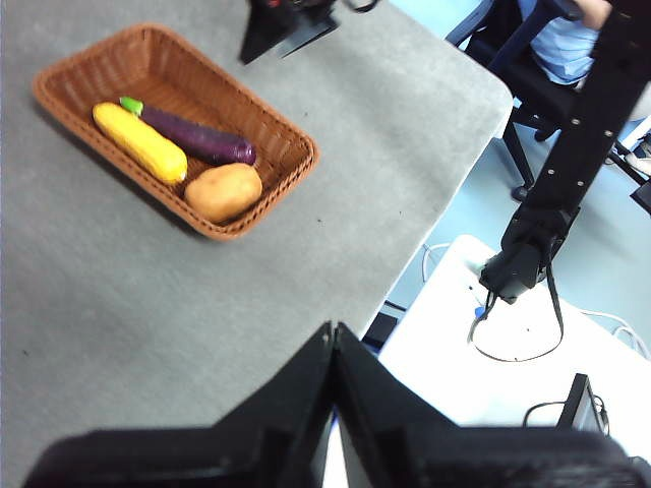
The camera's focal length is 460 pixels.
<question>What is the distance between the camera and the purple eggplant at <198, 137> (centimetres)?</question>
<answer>Around 57.6 centimetres.</answer>
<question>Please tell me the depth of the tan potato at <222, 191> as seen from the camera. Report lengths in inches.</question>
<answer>Around 21.0 inches.</answer>
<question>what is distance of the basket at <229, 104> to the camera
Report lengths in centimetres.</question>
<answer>Around 60.5 centimetres.</answer>
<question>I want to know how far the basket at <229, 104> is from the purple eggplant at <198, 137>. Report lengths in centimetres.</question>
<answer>Around 6.6 centimetres.</answer>
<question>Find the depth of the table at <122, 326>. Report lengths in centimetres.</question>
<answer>Around 47.2 centimetres.</answer>
